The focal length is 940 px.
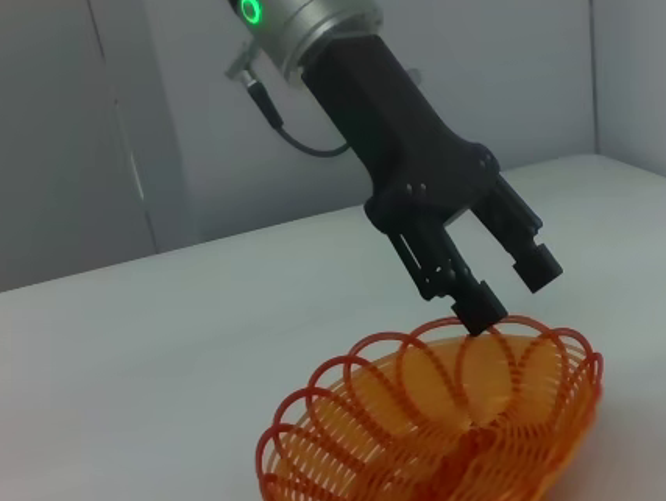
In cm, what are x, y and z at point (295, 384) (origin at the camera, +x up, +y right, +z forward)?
(-7.8, -2.2, 54.6)

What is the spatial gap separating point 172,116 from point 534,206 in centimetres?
31.6

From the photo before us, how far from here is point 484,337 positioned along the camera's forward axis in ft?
1.50

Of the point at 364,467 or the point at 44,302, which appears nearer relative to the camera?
the point at 364,467

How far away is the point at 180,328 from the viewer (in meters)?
0.65

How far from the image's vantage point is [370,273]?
693 mm

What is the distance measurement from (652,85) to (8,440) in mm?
569

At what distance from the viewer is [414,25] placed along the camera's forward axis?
83.0 centimetres

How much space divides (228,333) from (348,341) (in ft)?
0.29

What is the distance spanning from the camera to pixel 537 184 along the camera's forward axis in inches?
32.75

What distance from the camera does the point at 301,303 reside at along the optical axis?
660 millimetres

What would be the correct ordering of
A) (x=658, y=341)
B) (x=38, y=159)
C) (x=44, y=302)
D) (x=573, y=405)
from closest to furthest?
(x=573, y=405) < (x=658, y=341) < (x=44, y=302) < (x=38, y=159)

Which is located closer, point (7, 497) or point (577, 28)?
point (7, 497)

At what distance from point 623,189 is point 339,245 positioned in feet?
0.80

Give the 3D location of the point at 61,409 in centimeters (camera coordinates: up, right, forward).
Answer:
(-9.4, -15.9, 56.6)

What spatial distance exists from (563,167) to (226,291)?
0.35 m

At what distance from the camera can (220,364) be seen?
0.59 meters

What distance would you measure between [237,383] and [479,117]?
1.366 feet

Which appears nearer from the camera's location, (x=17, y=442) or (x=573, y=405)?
(x=573, y=405)

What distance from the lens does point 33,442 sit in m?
0.53

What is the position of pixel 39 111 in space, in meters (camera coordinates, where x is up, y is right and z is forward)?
(0.155, -0.328, 1.098)

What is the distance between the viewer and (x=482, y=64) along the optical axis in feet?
2.80

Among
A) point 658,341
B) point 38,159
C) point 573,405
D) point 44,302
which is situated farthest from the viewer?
point 38,159
